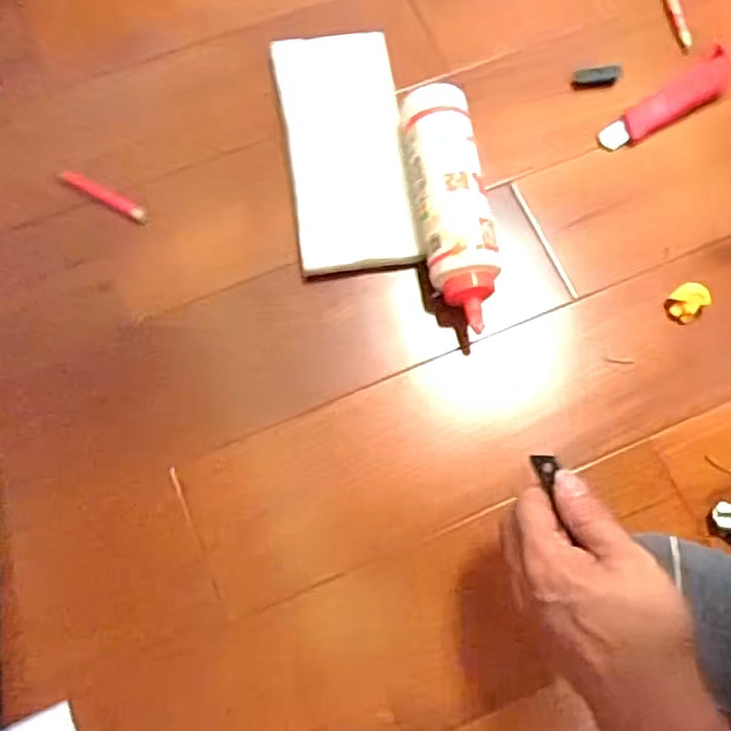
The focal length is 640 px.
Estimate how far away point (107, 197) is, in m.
0.551
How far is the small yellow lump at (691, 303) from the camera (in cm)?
53.2
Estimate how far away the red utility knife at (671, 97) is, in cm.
59.4
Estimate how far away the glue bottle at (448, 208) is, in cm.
52.9
